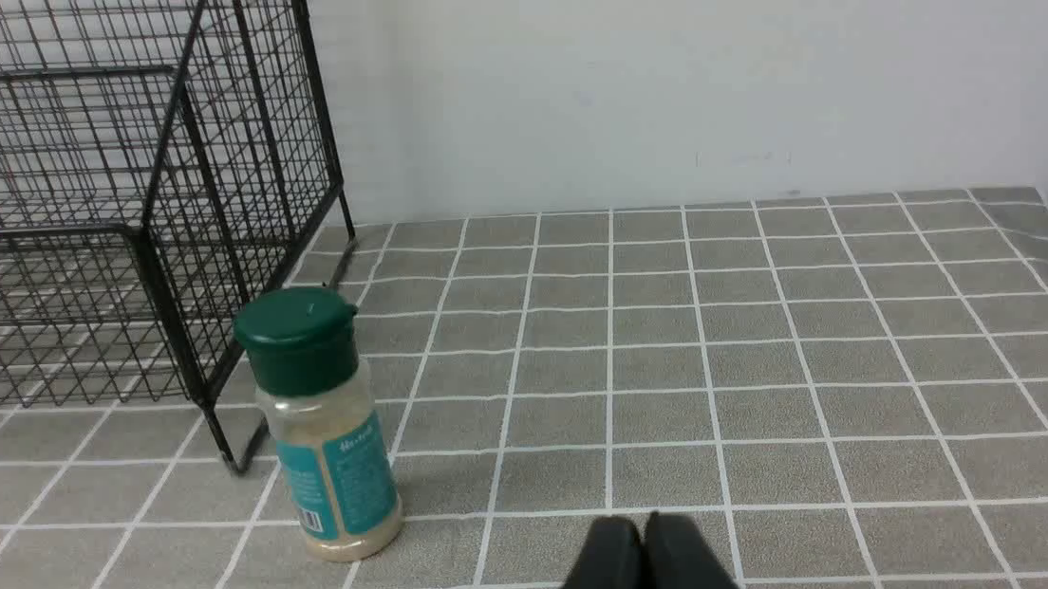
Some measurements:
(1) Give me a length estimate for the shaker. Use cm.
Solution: 10.8 centimetres
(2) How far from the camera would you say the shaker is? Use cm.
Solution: 29.9 centimetres
